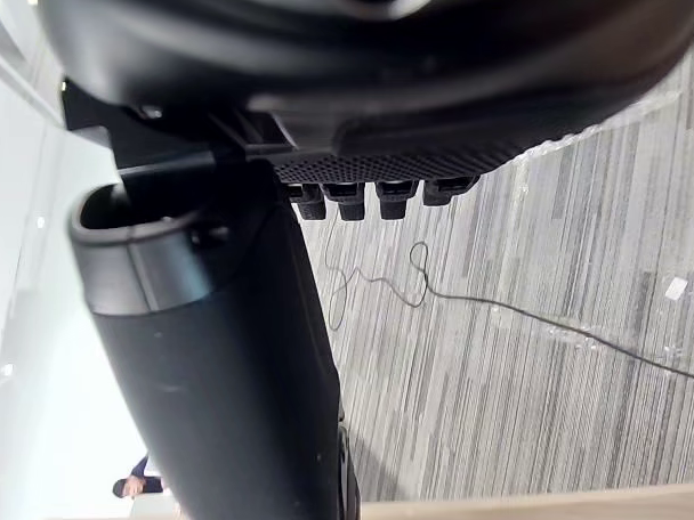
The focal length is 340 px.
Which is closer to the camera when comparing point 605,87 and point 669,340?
point 605,87

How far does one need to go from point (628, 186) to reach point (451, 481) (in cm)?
98.4

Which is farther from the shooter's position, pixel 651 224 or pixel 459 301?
pixel 459 301

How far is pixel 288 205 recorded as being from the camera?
6.1cm

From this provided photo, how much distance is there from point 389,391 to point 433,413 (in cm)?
29.7

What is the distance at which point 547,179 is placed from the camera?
1005 millimetres

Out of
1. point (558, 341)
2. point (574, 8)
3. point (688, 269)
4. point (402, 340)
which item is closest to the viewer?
point (574, 8)

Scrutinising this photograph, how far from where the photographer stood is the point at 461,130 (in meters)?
0.053

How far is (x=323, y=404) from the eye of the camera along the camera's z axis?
67mm

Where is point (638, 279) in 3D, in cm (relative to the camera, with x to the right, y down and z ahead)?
(63.2, 4.3, 73.0)

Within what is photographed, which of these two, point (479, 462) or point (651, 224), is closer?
point (651, 224)

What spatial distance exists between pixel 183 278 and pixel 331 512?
0.058 metres

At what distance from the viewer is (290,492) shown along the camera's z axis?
0.194ft

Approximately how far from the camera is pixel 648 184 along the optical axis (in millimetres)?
751

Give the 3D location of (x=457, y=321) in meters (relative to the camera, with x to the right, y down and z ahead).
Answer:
(0.389, 0.216, 1.199)

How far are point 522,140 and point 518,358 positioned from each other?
1038 mm

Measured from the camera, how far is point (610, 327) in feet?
2.497

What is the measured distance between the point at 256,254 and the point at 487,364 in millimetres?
1134

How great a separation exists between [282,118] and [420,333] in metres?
1.388

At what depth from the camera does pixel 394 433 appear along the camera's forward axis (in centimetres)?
139.4

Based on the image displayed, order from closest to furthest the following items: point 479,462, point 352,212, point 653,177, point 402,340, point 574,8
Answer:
1. point 574,8
2. point 352,212
3. point 653,177
4. point 479,462
5. point 402,340

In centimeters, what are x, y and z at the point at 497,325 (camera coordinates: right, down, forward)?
(46.1, 20.2, 104.2)

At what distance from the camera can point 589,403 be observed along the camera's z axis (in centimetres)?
76.3
